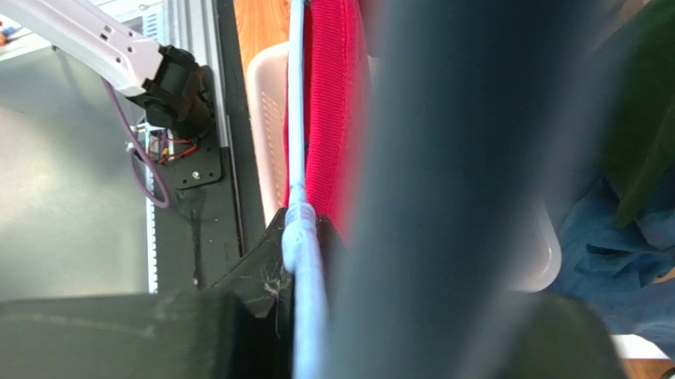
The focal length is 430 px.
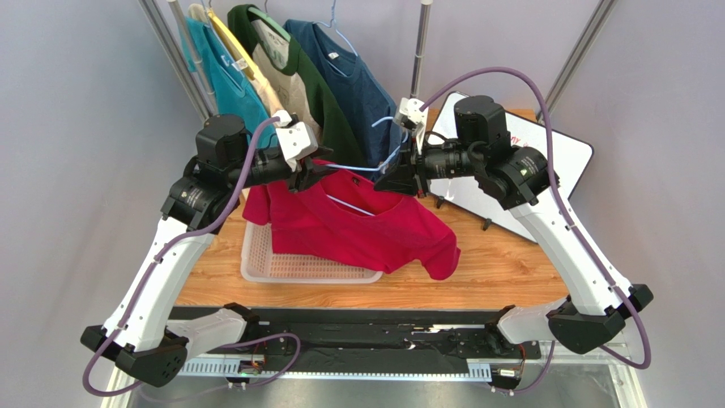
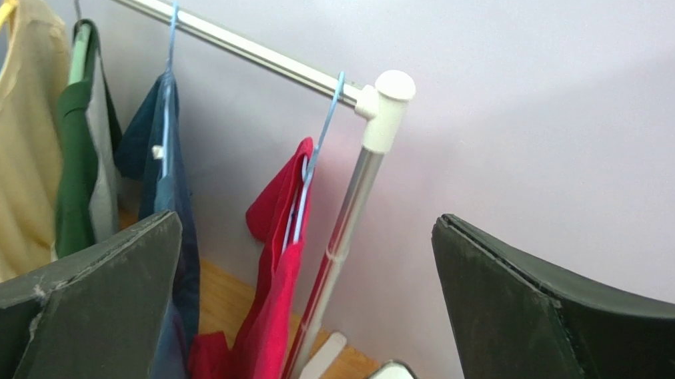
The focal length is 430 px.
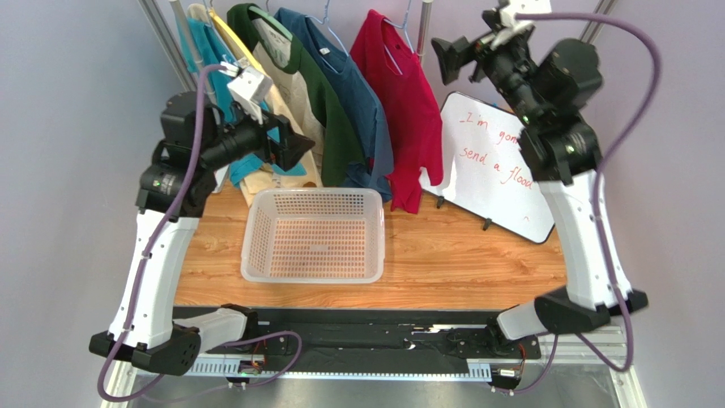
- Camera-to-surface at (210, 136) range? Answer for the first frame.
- The z-distance from the camera to the surface at (210, 136) is 61.1cm.
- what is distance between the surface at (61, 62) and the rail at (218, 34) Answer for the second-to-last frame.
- distance from the surface at (61, 62) to the rail at (218, 34) is roughly 36.7cm
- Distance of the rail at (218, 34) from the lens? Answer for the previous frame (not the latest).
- From the lens, the rail at (218, 34) is about 36.9cm away.
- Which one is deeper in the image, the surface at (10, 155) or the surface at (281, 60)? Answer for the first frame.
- Of the surface at (281, 60) and the surface at (10, 155), the one with the larger depth is the surface at (10, 155).
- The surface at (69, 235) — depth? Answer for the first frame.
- Looking through the camera, the surface at (69, 235) is about 60.2cm away.
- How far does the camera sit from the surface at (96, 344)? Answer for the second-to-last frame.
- Seen from the camera, the surface at (96, 344) lies at a depth of 8.9cm.
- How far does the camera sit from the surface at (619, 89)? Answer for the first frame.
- Measured from the camera, the surface at (619, 89) is 31.7cm away.
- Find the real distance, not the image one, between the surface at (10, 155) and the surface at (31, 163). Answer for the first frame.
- distance from the surface at (10, 155) to the surface at (31, 163) is roughly 5.0cm
